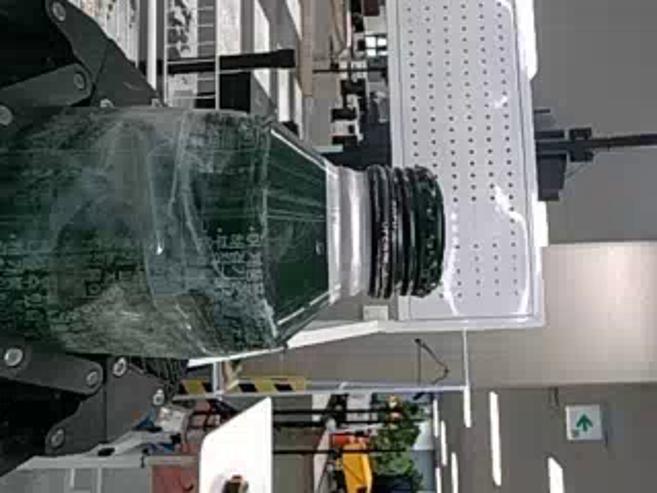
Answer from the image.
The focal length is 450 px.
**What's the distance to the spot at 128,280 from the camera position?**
From the viewpoint of this photo, the spot at 128,280 is 94 mm away.

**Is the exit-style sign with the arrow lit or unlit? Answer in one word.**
Lit

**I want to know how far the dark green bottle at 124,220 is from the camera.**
The dark green bottle at 124,220 lies at roughly 94 mm from the camera.

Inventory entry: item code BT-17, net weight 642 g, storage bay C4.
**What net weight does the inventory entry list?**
The entry lists a net weight of 642 g.

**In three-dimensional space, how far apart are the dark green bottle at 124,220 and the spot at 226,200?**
The estimated distance from the spot at 226,200 to the dark green bottle at 124,220 is 21 mm.

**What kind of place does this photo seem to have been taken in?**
It looks like an indoor workspace or lab with equipment around.

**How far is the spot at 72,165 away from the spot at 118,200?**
The estimated distance from the spot at 118,200 to the spot at 72,165 is 14 mm.

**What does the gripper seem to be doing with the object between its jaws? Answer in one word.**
Grasping

